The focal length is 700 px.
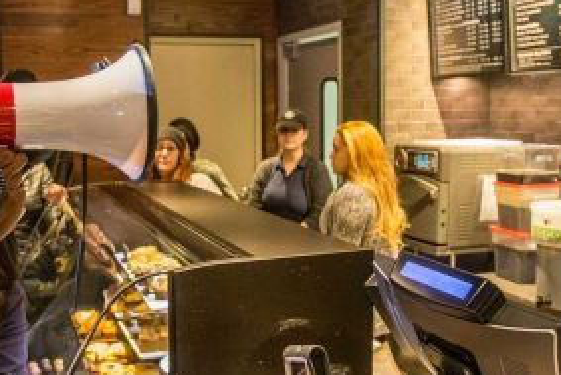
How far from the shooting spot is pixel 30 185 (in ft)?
5.63

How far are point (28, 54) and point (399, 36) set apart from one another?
2.52 metres

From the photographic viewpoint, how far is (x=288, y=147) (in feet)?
13.3

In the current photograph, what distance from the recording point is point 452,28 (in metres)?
4.64

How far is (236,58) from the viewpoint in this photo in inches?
251

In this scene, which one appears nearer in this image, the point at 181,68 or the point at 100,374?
the point at 100,374

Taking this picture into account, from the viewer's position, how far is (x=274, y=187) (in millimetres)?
4058

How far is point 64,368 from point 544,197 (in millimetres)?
2438

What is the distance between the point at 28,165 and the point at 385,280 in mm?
679

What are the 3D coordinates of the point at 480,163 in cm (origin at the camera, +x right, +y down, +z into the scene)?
(113, -13, 410)

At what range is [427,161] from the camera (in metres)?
4.18

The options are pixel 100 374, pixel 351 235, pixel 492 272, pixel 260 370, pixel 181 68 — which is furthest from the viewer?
pixel 181 68

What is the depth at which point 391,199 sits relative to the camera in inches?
137

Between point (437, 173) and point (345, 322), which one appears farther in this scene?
point (437, 173)

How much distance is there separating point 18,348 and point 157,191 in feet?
4.60

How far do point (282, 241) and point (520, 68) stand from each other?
2.91 metres

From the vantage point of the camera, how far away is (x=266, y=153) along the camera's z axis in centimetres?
650

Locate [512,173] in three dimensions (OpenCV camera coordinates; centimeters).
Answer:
(118, -7, 368)

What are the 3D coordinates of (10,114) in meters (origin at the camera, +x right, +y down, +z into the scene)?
(-0.46, -0.12, 1.16)

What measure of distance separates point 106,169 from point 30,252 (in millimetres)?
2944

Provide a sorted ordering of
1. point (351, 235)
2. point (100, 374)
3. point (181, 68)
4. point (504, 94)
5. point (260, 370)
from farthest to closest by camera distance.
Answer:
point (181, 68)
point (504, 94)
point (351, 235)
point (100, 374)
point (260, 370)

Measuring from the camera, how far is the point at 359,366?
1671 mm

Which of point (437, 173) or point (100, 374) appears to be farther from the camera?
point (437, 173)
